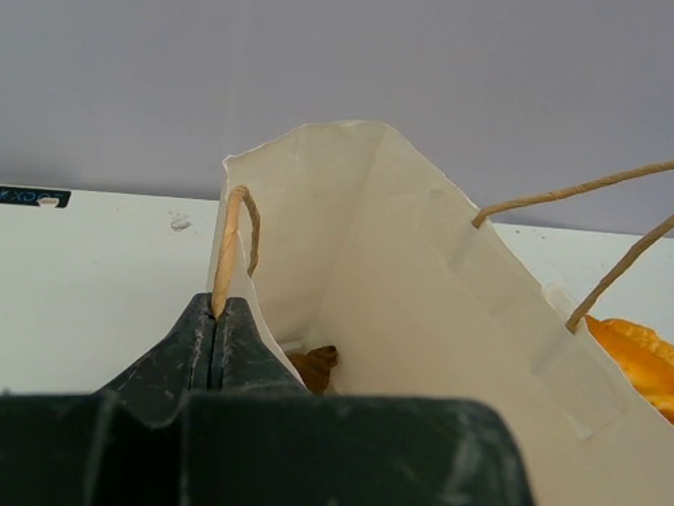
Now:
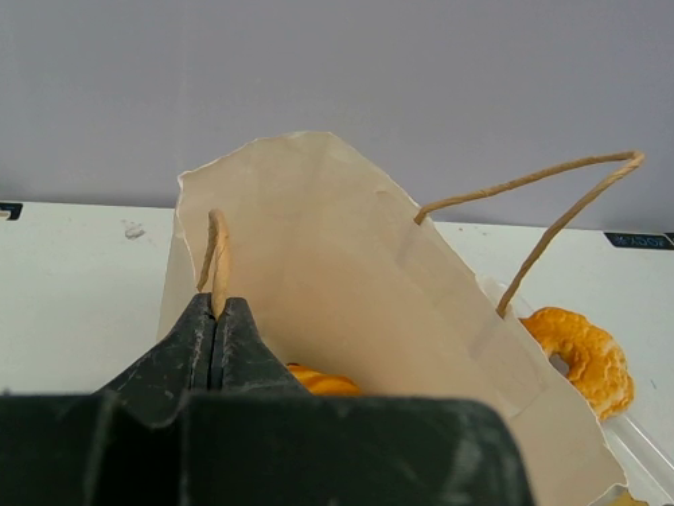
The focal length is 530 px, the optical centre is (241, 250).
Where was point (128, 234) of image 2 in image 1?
[174, 226]
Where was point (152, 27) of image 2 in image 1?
[203, 14]
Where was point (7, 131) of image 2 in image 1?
[57, 118]
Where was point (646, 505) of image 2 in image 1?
out of view
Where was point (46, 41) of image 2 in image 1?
[97, 28]
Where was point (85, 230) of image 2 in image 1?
[130, 220]
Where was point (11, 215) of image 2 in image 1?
[59, 203]
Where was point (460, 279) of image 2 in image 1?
[525, 287]
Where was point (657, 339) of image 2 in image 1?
out of view
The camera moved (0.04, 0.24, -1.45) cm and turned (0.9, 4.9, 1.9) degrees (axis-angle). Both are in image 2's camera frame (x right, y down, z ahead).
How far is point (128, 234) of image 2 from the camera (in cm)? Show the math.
In image 1: (174, 226)
Lens distortion: small
With the camera's turn undone = (174, 226) rotated by (-0.9, -4.9, -1.9) degrees = (127, 237)
Disparity in y = 237 - 234 = 3 px, too small to triangulate
Depth by eye ≈ 69.9 cm
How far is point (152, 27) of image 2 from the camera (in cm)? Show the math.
In image 1: (203, 14)
Lens distortion: small
With the camera's turn undone = (203, 14) rotated by (-0.9, -4.9, -1.9) degrees = (150, 24)
Disparity in y = 24 - 27 = -3 px, too small to triangulate
Depth by eye ≈ 56.6 cm
